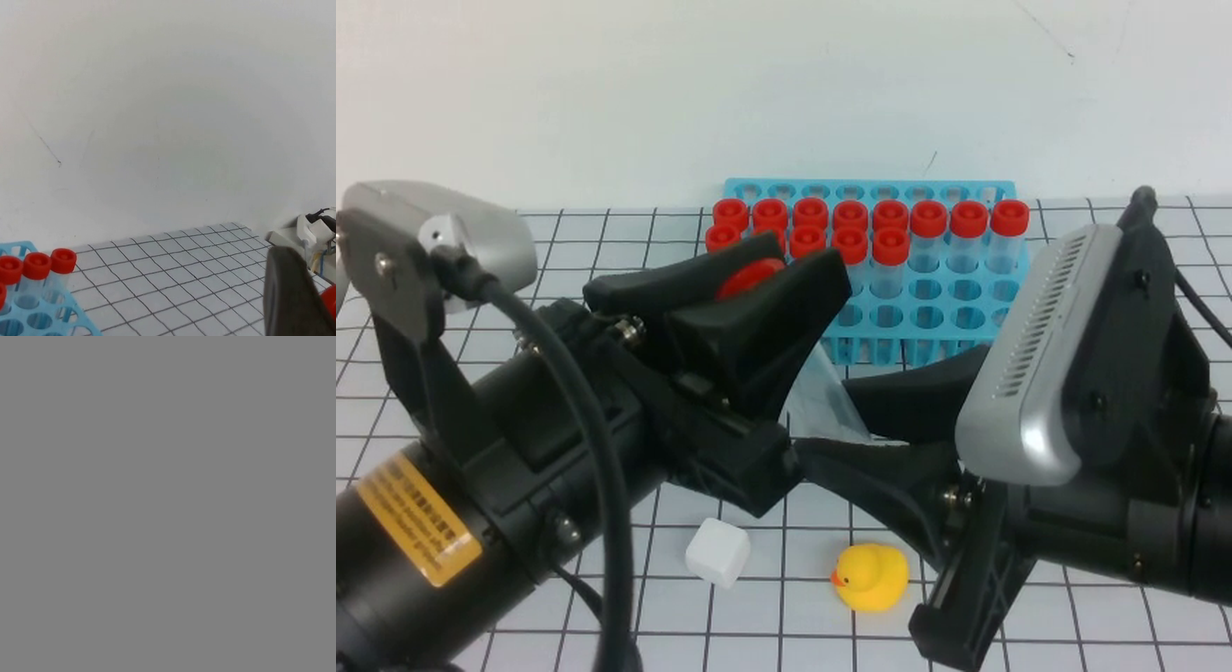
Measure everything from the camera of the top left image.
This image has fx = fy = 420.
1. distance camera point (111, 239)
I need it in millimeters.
Close to 749 millimeters.
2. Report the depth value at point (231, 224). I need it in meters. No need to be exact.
Estimated at 1.03 meters.
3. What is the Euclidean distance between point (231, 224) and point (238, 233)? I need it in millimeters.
34 millimeters
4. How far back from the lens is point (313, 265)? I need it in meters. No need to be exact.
Depth: 1.17 meters.
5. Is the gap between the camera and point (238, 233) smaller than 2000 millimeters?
Yes
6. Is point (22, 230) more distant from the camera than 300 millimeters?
Yes
